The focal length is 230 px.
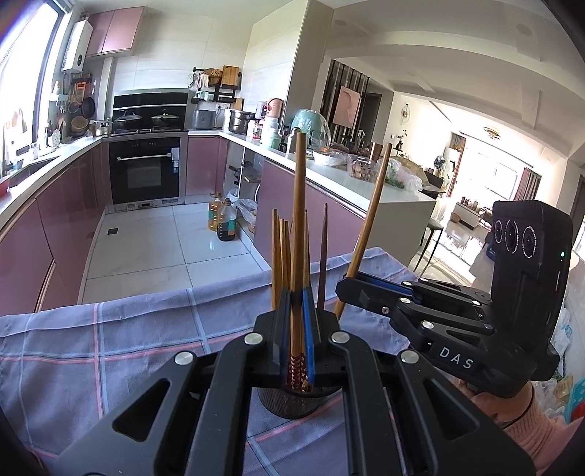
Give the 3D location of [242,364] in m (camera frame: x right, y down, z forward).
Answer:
(-0.017, 0.042, 0.064)

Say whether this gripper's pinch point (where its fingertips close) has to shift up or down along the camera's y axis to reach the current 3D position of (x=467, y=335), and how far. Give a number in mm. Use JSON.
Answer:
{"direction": "down", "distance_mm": 20}

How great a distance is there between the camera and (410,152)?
4534 mm

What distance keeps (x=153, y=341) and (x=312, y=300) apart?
0.266 metres

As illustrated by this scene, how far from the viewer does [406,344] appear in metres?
0.318

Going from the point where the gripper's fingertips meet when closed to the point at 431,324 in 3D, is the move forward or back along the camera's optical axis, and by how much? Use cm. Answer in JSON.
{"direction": "back", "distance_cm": 3.4}

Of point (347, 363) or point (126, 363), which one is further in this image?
point (126, 363)

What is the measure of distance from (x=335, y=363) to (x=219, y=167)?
7.814 feet

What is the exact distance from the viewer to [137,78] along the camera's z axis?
61.22 inches

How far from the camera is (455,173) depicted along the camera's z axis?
197.31 inches

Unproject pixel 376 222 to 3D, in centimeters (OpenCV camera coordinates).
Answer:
(28.9, -5.2, 75.7)

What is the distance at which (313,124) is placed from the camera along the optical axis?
1.518m

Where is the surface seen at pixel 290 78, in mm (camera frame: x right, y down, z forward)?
(-33, -1249, 1459)

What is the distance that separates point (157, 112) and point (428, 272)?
11.653 feet

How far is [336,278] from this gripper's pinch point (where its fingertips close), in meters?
0.328

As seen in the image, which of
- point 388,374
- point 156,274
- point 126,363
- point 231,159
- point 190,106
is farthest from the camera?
point 190,106

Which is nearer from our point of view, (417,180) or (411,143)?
(417,180)

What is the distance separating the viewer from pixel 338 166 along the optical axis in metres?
1.109

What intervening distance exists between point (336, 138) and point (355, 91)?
982 millimetres

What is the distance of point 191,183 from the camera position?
2135mm

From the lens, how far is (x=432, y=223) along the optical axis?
74.93 inches

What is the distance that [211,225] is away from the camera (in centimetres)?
186.9

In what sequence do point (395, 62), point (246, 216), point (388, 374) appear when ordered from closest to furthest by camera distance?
1. point (388, 374)
2. point (246, 216)
3. point (395, 62)

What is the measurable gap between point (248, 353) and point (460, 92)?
4401mm

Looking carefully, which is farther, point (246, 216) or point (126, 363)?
point (246, 216)

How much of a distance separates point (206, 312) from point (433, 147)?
6.607 m

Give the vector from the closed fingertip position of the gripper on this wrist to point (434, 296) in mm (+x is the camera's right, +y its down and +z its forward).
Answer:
(105, 10, 11)
